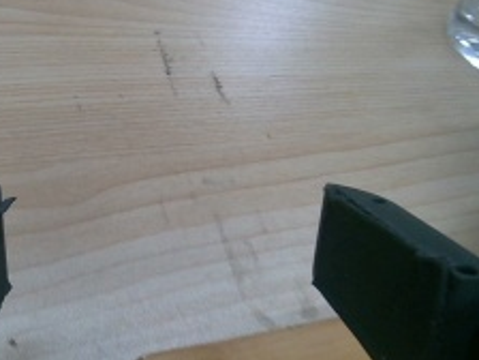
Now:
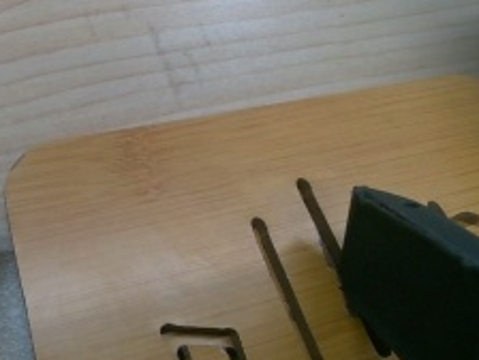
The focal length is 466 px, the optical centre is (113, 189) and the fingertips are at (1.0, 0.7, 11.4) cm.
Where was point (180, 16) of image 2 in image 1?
[240, 202]
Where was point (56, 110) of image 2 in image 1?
[139, 299]
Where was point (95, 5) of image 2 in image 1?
[167, 191]
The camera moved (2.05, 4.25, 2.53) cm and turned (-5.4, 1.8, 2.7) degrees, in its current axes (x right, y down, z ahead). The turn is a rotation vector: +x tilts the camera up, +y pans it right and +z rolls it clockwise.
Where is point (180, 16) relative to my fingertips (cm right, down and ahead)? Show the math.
In image 1: (240, 202)
Lens distortion: small
Without the rotation = (240, 202) rotated by (5.4, -1.8, -2.7) degrees = (224, 152)
Shift in y = 152 - 16 = 136 px
Pixels from centre = 152 - 189 = -37 px
Depth = (focal length · move down - pixels from centre · move ahead) / shift = (466 · 4.25 - (-37) · 2.53) / 136 = (1980.5 - (-93.61)) / 136 = 2074.11 / 136 = 15.3 cm
Right of the camera = (x - centre x) · depth / focal length = (180 - 113) · 15.3 / 466 = 2.2 cm
Down from the camera = (y - centre y) · depth / focal length = (16 - 189) · 15.3 / 466 = -5.7 cm
Offset = (right, down, depth) - fingertips = (2.2, -5.7, 15.3) - (1.0, 0.7, 11.4) = (1.2, -6.4, 3.9) cm
Would the fingertips close on that exact spot? no
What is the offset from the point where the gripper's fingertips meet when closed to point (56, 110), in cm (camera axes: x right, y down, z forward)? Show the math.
In image 1: (139, 299)
Lens distortion: small
Without the rotation = (139, 299) rotated by (5.4, -1.8, -2.7) degrees = (128, 252)
Shift in y = 252 - 110 = 142 px
Pixels from centre = 252 - 189 = 63 px
Depth = (focal length · move down - pixels from centre · move ahead) / shift = (466 · 4.25 - 63 · 2.53) / 142 = (1980.5 - 159.39) / 142 = 1821.11 / 142 = 12.8 cm
Right of the camera = (x - centre x) · depth / focal length = (56 - 113) · 12.8 / 466 = -1.6 cm
Down from the camera = (y - centre y) · depth / focal length = (110 - 189) · 12.8 / 466 = -2.2 cm
Offset = (right, down, depth) - fingertips = (-1.6, -2.2, 12.8) - (1.0, 0.7, 11.4) = (-2.6, -2.9, 1.4) cm
Would the fingertips close on that exact spot? no
